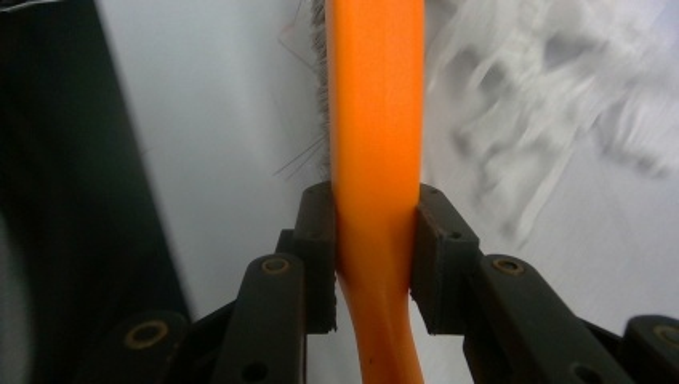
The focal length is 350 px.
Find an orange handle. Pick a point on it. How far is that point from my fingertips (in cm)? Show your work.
Where the fingertips would meet: pixel (366, 211), depth ≈ 11.2 cm
Orange handle: pixel (375, 28), depth ≈ 7.9 cm
Ahead = object depth - fingertip depth = 7.9 - 11.2 = -3.3 cm
Right of the fingertips ≈ 0.0 cm
Down from the fingertips ≈ -4.4 cm
Distance = √(ahead² + right² + down²) = √((-3.3)² + 0.0² + (-4.4)²) = 5.5 cm
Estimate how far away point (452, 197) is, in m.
0.164
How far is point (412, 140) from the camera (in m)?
0.086
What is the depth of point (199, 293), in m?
0.160
